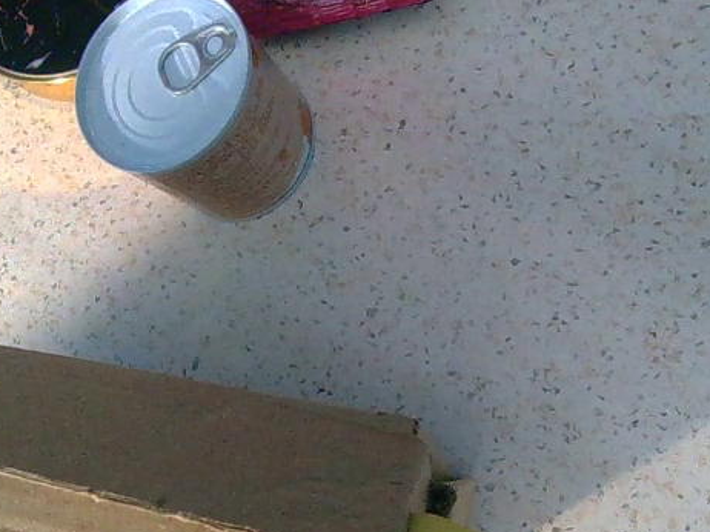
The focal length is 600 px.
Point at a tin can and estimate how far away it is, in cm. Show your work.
Position in the image: (195, 97)
Edges: (120, 168), (263, 52)
Span in pixels = sqrt((263 - 120)**2 + (168 - 52)**2) = 184 px
Physical span ~ 6.9 cm
Distance from the camera = focal length * physical span / span in pixels = 600 * 6.9 / 184 = 22.5 cm
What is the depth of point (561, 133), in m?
0.25
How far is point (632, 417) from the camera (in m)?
0.23
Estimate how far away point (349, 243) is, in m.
0.26
